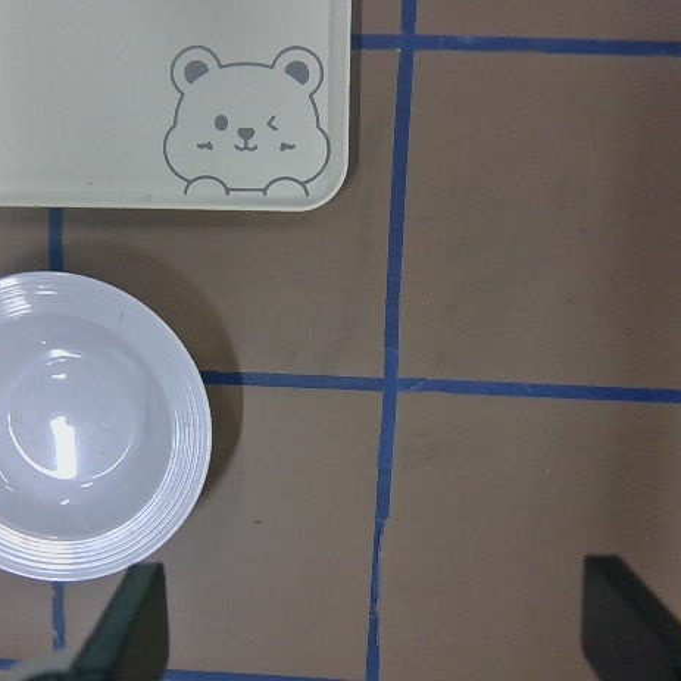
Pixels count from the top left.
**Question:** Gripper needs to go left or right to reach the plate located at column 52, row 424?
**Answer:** Left

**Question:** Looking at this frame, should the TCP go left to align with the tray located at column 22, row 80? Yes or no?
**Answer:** Yes

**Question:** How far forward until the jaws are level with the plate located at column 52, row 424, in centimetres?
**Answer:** About 34.3 cm

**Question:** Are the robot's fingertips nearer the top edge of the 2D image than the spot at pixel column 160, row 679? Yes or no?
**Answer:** Yes

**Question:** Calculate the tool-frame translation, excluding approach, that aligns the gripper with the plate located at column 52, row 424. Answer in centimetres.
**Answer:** Left 21.1 cm, down 5.2 cm

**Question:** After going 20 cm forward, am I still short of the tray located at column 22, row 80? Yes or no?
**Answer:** Yes

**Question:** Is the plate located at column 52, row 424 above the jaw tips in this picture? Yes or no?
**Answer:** Yes

